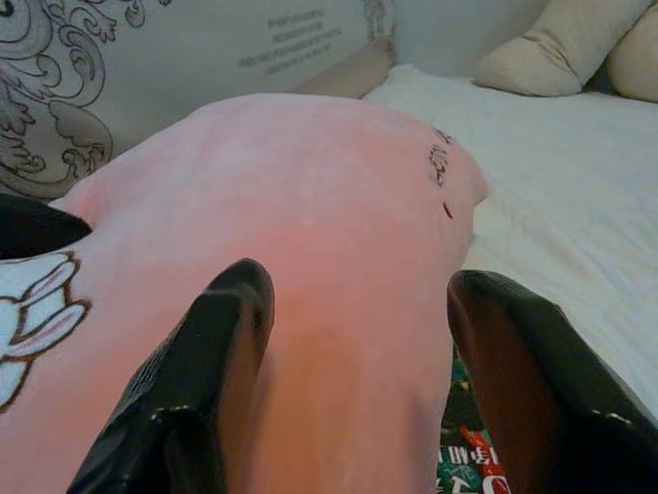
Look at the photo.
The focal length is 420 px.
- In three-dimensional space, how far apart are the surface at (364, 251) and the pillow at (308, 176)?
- 0.055 meters
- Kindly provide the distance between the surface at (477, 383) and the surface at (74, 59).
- 0.386 meters
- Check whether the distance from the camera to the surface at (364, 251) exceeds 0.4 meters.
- no
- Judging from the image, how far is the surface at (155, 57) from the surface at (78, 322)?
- 0.367 meters
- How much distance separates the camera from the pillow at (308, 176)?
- 0.207 meters
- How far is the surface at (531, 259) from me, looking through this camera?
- 0.390 meters
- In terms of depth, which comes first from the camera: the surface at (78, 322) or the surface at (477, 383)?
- the surface at (477, 383)
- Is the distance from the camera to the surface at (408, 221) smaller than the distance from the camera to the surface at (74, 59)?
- yes
